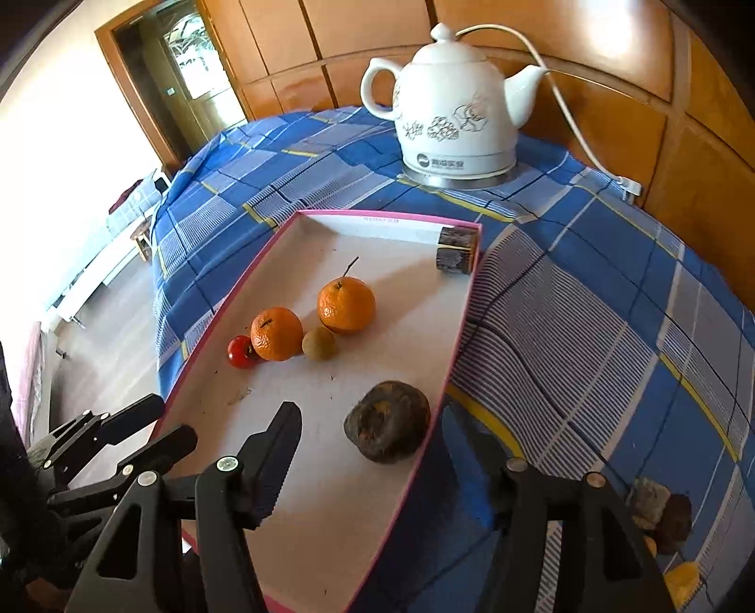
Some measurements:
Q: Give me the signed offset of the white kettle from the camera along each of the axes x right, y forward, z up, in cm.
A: 8.1, 21.3, 21.5
